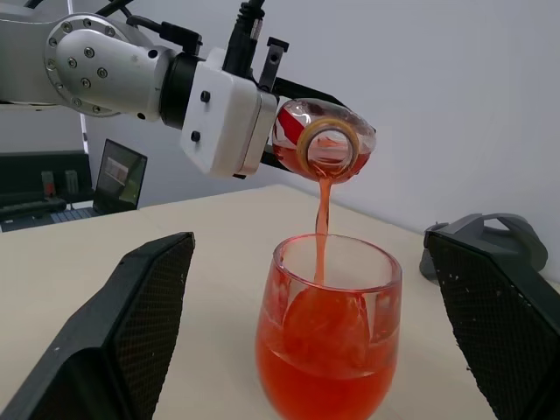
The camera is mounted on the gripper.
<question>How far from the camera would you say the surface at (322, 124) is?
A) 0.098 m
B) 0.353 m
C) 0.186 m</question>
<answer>C) 0.186 m</answer>
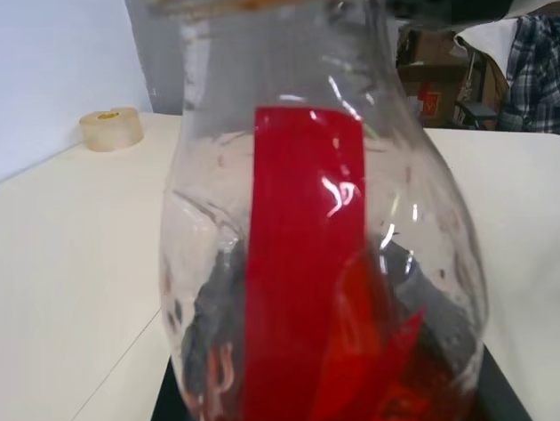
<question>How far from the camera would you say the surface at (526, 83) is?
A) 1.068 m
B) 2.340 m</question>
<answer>A) 1.068 m</answer>
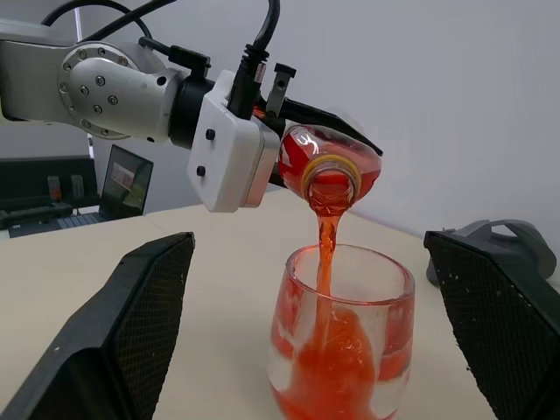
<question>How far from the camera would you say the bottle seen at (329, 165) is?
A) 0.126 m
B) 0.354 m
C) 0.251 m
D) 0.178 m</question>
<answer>D) 0.178 m</answer>
